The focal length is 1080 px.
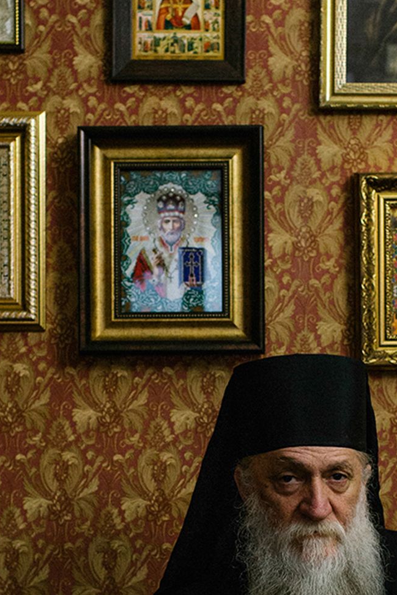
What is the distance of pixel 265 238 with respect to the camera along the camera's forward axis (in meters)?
2.98

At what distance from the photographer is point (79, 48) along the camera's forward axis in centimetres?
304

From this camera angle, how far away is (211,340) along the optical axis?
2918 millimetres

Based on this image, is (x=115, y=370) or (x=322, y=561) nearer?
(x=322, y=561)

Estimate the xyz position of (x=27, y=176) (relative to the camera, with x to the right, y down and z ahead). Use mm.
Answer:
(-461, -324, 2999)

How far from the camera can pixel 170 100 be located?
119 inches

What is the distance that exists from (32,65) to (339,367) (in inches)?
50.8

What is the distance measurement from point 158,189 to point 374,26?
74 centimetres

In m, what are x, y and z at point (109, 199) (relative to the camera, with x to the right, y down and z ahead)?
(-0.24, -0.26, 2.98)

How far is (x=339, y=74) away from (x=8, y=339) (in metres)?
1.15

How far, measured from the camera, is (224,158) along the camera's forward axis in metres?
2.99

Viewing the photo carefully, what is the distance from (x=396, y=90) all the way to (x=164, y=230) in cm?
74

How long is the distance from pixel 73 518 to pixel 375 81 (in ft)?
4.75

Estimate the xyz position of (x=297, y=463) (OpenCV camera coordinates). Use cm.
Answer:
(21, 35, 227)

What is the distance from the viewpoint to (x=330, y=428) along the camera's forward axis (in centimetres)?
229

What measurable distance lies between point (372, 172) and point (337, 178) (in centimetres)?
10

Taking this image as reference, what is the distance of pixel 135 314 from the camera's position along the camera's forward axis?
9.66ft

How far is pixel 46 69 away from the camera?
3035 mm

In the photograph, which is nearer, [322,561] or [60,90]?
[322,561]

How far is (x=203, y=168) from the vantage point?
2.99 metres

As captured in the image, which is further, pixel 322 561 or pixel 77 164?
pixel 77 164
